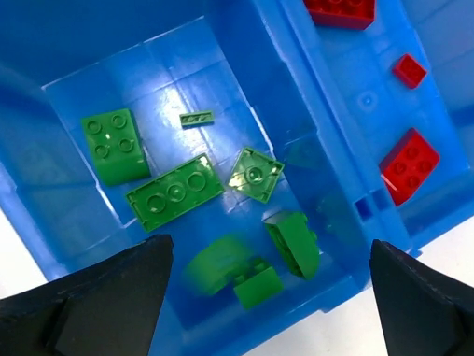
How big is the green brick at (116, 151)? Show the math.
Physical span ≈ 4.7 cm
Edges: (105, 113), (125, 181)
Span in pixels = sqrt((125 - 105)^2 + (181 - 113)^2) = 71 px
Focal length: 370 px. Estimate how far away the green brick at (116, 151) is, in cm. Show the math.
Depth = focal length * physical span / span in pixels = 370 * 4.7 / 71 = 24.5 cm
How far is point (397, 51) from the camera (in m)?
0.30
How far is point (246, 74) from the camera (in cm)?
25.0
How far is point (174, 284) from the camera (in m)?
0.28
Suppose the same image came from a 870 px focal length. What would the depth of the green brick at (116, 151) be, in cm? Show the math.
Depth = focal length * physical span / span in pixels = 870 * 4.7 / 71 = 57.6 cm
